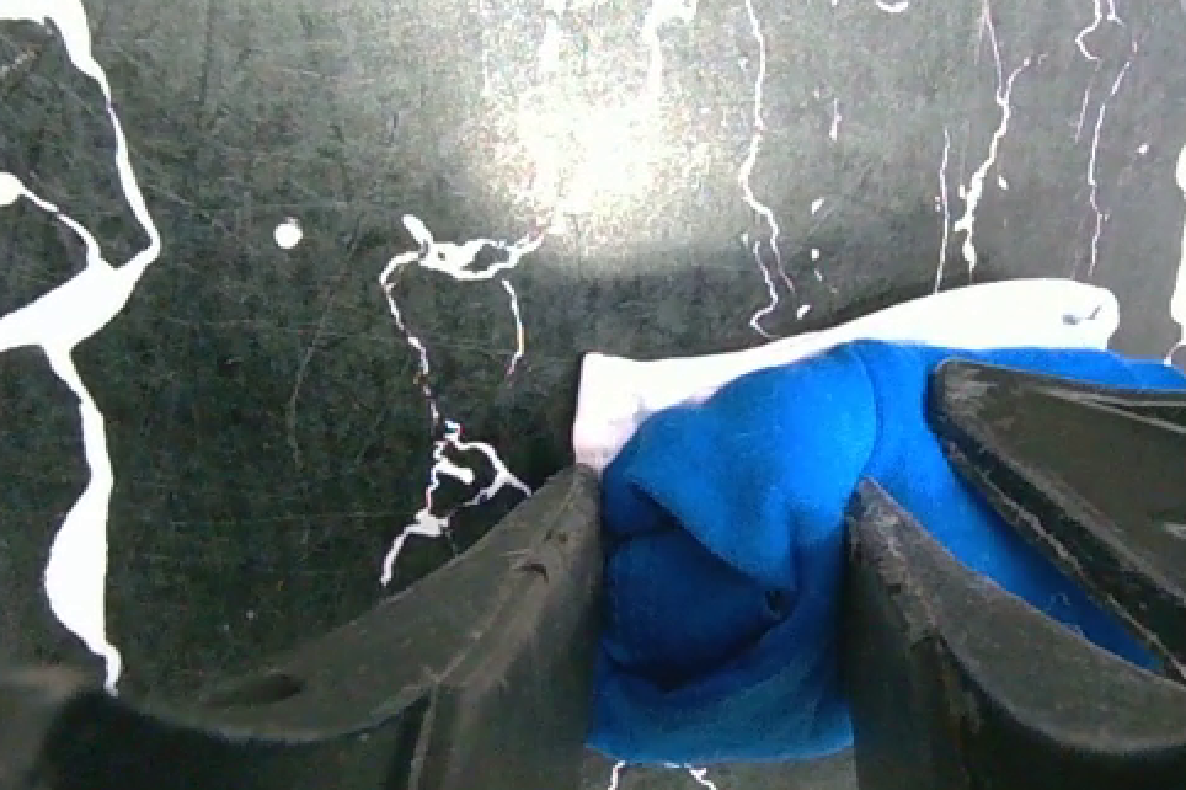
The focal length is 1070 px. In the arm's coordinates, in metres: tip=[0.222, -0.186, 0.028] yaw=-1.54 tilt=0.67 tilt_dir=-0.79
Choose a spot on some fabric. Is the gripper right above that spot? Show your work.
Fabric: pixel (732, 478)
Spot straight below the gripper: (714, 491)
Gap right in the picture ≈ -0.003 m
Gap up in the picture ≈ 0.008 m
Picture right, in the arm's axes = (cos(yaw), sin(yaw)) = (cos(-1.54), sin(-1.54)) = (0.031, -1.000)
Picture up, in the arm's axes = (-sin(yaw), cos(yaw)) = (1.000, 0.031)
Move = gap right · picture right + gap up · picture up = -0.003 · (0.031, -1.000) + 0.008 · (1.000, 0.031) = (0.008, 0.003) m
New position = tip + move = (0.222, -0.186) + (0.008, 0.003) = (0.230, -0.183) m
Length of the move = √(0.008² + 0.003²) = 0.009 m
Lined up (within 0.02 m)? 0.009 < 0.02, so yes
